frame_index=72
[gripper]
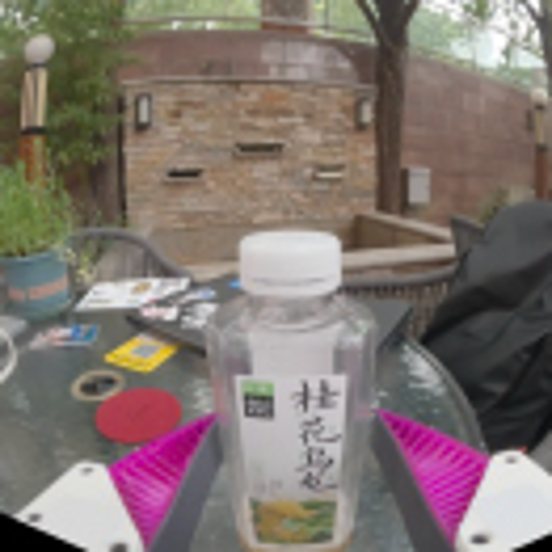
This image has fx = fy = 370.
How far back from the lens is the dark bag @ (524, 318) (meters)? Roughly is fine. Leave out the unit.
0.4
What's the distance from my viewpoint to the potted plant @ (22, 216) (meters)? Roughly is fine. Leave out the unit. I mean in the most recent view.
0.5
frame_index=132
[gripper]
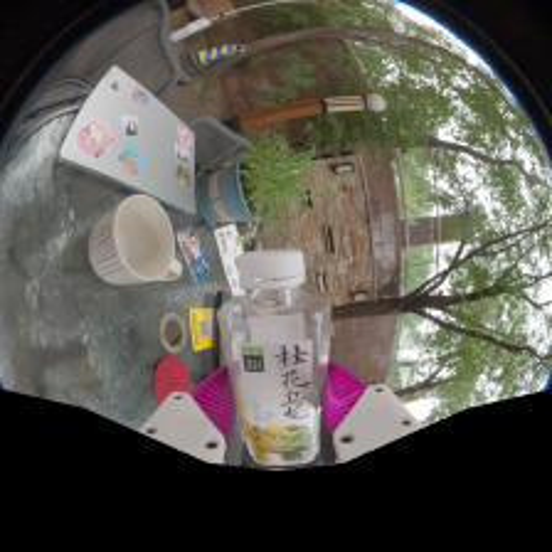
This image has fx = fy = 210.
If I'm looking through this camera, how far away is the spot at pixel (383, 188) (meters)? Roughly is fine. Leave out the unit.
2.7
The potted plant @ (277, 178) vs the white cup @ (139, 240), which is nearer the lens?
white cup
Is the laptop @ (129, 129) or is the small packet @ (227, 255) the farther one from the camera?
small packet
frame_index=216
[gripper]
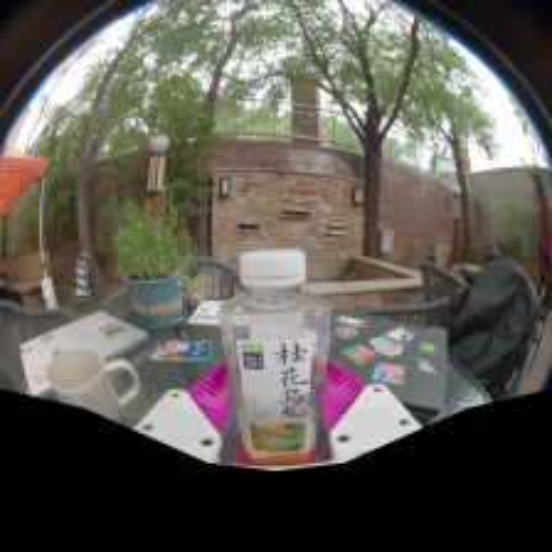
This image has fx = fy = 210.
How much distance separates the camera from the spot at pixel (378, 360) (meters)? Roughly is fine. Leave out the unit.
0.3
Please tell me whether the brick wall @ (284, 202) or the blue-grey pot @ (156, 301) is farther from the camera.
brick wall
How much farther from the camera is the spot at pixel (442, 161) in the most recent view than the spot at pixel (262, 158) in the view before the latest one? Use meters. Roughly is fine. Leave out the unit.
2.7
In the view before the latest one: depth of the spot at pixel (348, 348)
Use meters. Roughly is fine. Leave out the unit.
4.1
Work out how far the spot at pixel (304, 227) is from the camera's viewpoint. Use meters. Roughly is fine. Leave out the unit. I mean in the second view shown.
3.2
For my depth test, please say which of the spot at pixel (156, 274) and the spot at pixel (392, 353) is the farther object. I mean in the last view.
spot at pixel (156, 274)
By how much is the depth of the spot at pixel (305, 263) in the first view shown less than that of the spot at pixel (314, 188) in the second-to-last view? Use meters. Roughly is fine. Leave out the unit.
2.8
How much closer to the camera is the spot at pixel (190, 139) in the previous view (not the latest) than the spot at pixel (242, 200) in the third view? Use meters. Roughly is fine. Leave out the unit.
2.5
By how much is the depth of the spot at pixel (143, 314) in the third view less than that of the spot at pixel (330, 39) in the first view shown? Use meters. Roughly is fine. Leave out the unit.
2.7
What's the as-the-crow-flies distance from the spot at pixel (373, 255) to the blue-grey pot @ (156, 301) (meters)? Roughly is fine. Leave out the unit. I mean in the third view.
3.5
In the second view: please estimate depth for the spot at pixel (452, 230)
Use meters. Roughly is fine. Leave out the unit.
2.6
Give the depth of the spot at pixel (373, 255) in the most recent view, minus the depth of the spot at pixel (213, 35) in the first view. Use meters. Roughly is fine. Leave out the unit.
0.5
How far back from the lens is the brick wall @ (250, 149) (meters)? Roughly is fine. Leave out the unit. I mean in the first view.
3.2
